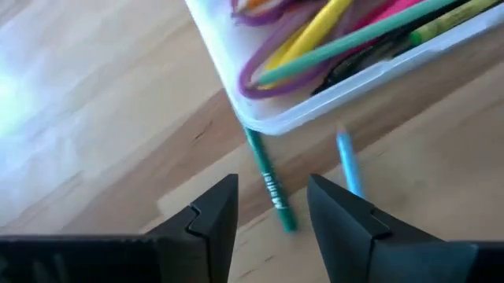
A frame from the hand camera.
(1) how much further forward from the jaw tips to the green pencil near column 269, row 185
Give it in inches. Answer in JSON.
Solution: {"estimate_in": 1.6}
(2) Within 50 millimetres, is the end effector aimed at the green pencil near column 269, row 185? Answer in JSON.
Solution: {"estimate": true}
